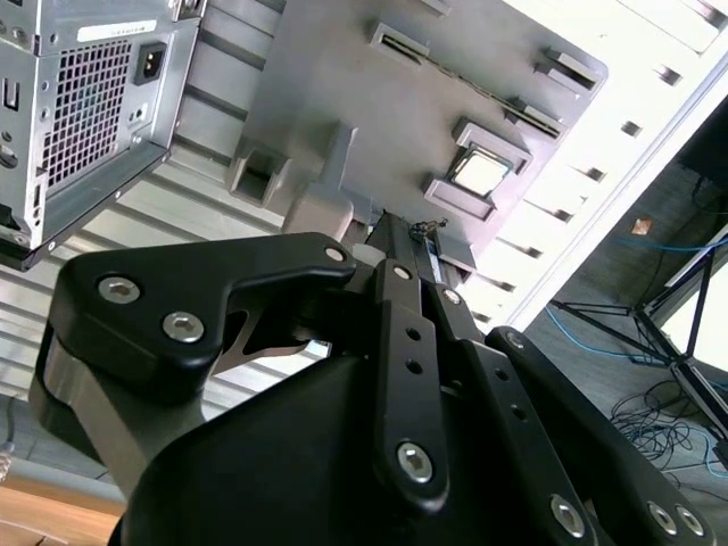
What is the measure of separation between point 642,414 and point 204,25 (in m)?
1.907

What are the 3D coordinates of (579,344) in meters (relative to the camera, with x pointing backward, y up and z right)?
(-1.511, -0.249, 0.732)

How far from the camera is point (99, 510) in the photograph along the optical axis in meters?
0.823

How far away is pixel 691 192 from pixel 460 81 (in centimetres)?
121.8

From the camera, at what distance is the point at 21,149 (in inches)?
6.89

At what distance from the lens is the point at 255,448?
62mm

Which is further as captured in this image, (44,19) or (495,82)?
(495,82)

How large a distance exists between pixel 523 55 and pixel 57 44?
0.877 feet

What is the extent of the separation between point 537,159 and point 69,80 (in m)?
0.297

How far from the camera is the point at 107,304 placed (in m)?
0.070

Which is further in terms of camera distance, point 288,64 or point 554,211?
point 554,211

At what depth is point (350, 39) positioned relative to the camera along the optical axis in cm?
30.0

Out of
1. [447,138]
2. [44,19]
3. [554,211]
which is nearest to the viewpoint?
[44,19]

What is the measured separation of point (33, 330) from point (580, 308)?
4.543 feet

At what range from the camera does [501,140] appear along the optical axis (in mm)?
320

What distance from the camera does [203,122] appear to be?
0.339 metres

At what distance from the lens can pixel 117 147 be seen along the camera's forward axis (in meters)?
0.286

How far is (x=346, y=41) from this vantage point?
301mm

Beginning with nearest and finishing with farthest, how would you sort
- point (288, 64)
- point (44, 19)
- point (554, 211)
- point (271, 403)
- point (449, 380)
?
point (271, 403) < point (449, 380) < point (44, 19) < point (288, 64) < point (554, 211)

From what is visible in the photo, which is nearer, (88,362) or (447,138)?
(88,362)

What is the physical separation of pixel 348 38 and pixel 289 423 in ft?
0.961

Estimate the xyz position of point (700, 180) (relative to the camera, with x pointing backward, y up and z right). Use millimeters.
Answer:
(-1182, 239, 896)

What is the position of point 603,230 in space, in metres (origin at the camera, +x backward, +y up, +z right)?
(-0.375, 0.034, 0.202)
